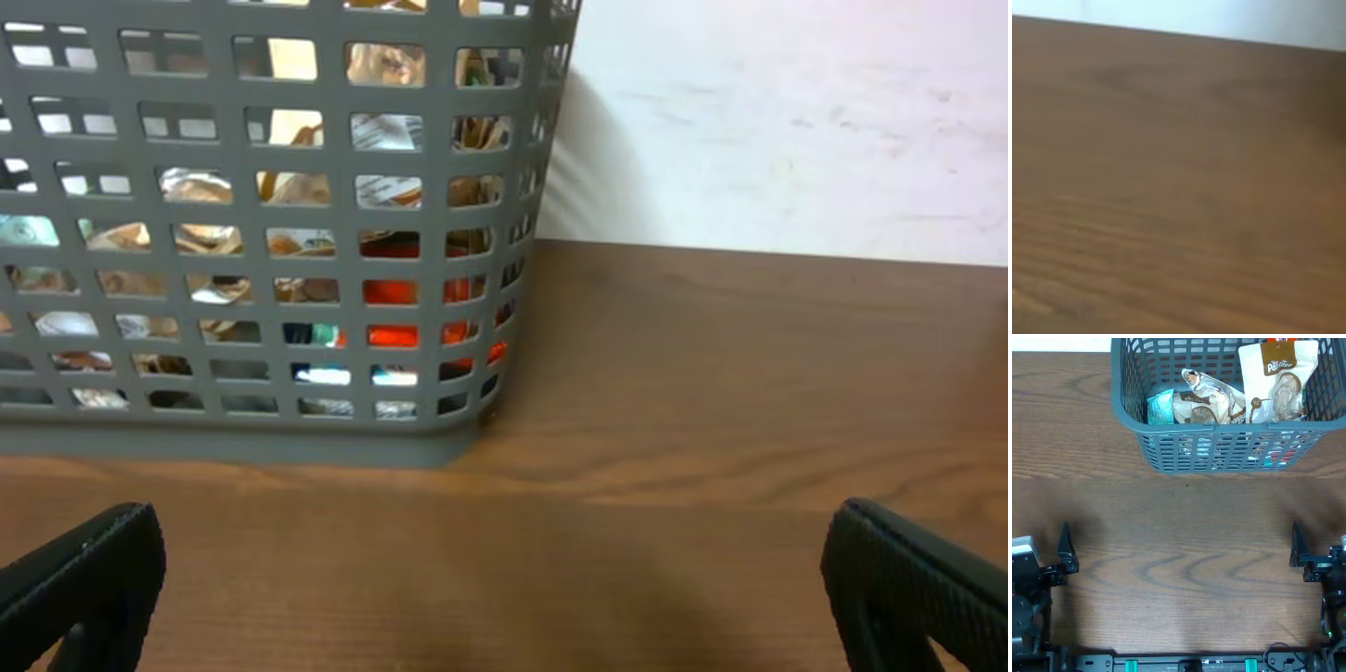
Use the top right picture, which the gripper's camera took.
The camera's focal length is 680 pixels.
Compute the depth of the spot at 1185,95 in camera coordinates. (Unit: inches) Tell me briefly.
Roughly 20.5in.
Which object lies further away from the lens, the spot at 1168,104 or the spot at 1122,165? Tell me briefly.
The spot at 1168,104 is the more distant one.
What depth does the camera see the spot at 1266,236 at, in inches? Tell me briefly.
Its depth is about 15.8in.
How far apart, point to point, are the spot at 1069,26 and the spot at 1122,165, in inches? Tell me briefly.
8.4in or so.
